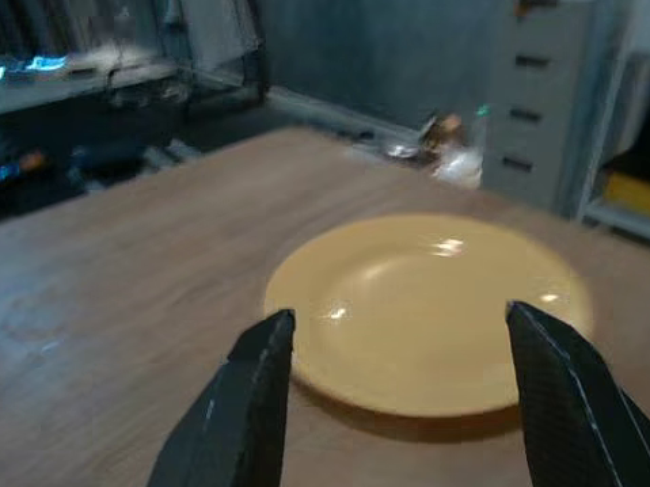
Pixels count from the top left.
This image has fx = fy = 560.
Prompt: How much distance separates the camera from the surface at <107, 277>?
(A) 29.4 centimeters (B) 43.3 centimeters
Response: B

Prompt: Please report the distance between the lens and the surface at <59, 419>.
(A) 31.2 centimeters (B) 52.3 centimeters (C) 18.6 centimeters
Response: A

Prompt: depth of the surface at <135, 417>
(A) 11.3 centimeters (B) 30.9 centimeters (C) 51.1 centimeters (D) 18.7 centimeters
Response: B

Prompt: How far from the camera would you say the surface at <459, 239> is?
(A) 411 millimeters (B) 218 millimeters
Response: A

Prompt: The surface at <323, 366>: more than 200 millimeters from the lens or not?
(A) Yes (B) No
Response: A

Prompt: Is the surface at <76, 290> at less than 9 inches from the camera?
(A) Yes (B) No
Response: B

